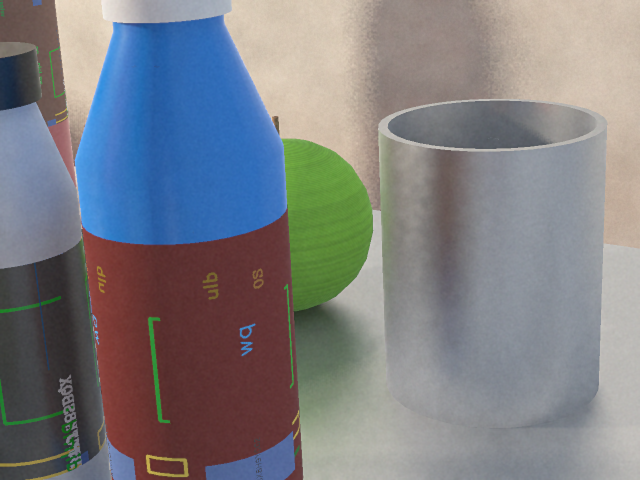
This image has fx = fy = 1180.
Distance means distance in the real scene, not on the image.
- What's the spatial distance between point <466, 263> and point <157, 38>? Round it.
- About 13 centimetres.
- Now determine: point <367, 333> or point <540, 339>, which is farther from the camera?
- Point <367, 333>.
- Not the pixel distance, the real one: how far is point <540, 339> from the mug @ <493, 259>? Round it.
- About 3 centimetres.
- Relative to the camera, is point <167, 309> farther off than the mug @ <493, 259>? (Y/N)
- N.
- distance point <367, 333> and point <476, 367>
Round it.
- About 9 centimetres.
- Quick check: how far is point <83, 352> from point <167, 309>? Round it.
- About 6 centimetres.
